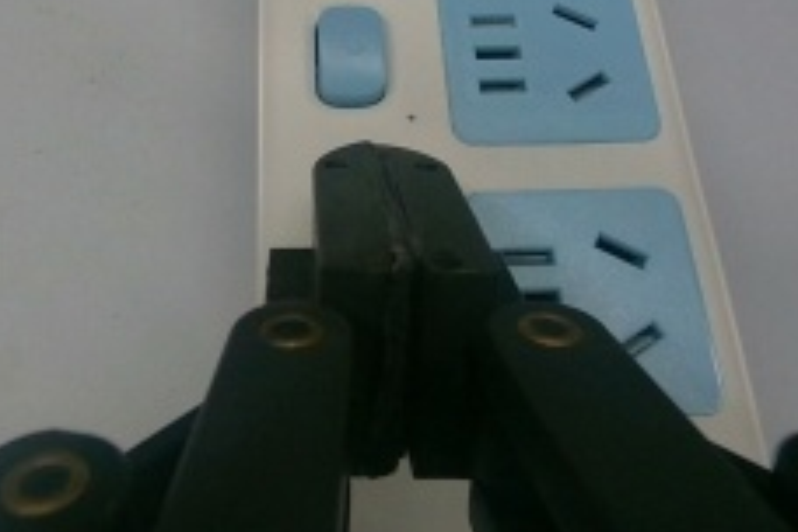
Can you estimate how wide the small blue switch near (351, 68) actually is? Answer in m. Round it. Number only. 0.01
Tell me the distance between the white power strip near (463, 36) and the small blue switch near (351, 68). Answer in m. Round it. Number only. 0.02
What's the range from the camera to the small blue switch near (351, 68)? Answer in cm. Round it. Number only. 13
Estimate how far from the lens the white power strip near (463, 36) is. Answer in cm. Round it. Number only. 13
